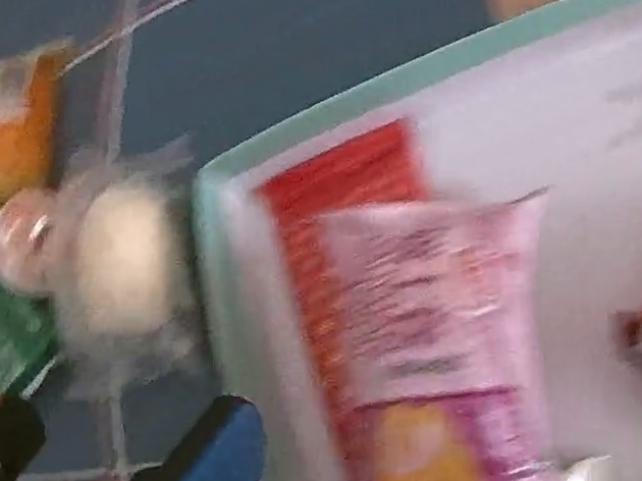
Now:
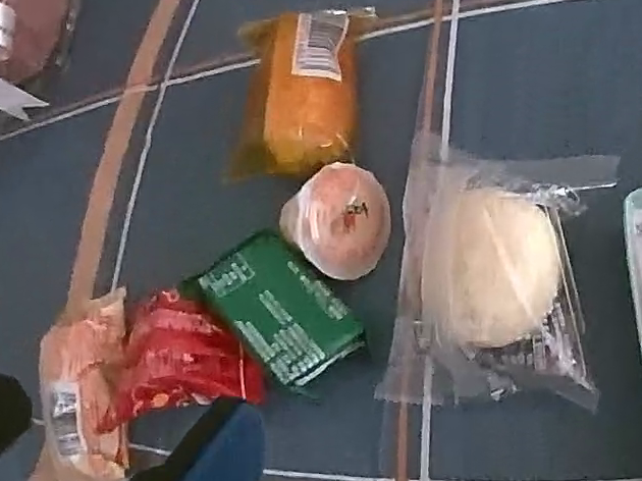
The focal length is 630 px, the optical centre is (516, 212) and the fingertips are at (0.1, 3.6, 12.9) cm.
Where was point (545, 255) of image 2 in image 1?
[153, 240]
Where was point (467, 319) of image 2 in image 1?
[92, 314]
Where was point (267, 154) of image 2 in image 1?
out of view
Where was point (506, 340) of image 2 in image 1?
[133, 327]
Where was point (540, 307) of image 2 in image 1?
[153, 290]
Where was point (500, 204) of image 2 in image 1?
[113, 201]
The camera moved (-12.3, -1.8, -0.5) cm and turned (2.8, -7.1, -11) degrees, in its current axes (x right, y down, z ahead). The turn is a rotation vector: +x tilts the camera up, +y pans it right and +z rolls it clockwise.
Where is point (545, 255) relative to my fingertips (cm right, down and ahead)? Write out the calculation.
Match in image 1: (153, 240)
Lens distortion: too large to triangulate
Depth ≈ 21.4 cm
Right of the camera = (x − centre x) × depth / focal length = (545 − 516) × 21.4 / 630 = 1.0 cm
Down from the camera = (y − centre y) × depth / focal length = (255 − 212) × 21.4 / 630 = 1.5 cm
Offset = (right, down, depth) − fingertips = (1.0, 1.5, 21.4) − (0.1, 3.6, 12.9) = (0.9, -2.1, 8.5) cm
Between the fingers? no
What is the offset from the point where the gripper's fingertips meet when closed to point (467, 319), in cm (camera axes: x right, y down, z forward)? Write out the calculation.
Match in image 1: (92, 314)
Lens distortion: too large to triangulate
Depth ≈ 21.4 cm
Right of the camera = (x − centre x) × depth / focal length = (467 − 516) × 21.4 / 630 = -1.7 cm
Down from the camera = (y − centre y) × depth / focal length = (319 − 212) × 21.4 / 630 = 3.6 cm
Offset = (right, down, depth) − fingertips = (-1.7, 3.6, 21.4) − (0.1, 3.6, 12.9) = (-1.8, 0.0, 8.5) cm
Between the fingers? no
